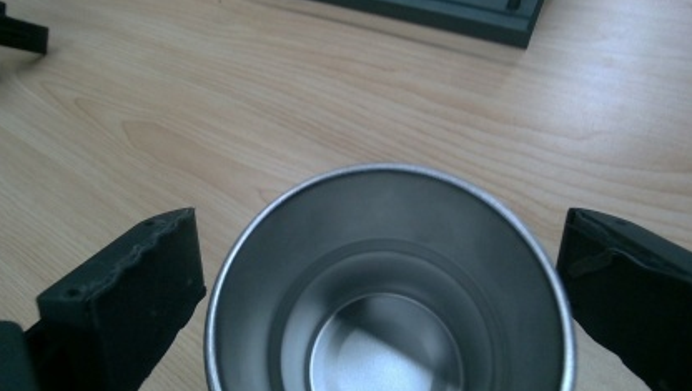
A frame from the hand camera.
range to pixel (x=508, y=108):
22.4 cm
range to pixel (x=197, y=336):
16.3 cm
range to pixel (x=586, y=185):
18.7 cm
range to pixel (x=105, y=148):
24.3 cm
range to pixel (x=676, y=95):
21.5 cm
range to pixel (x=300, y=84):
25.9 cm
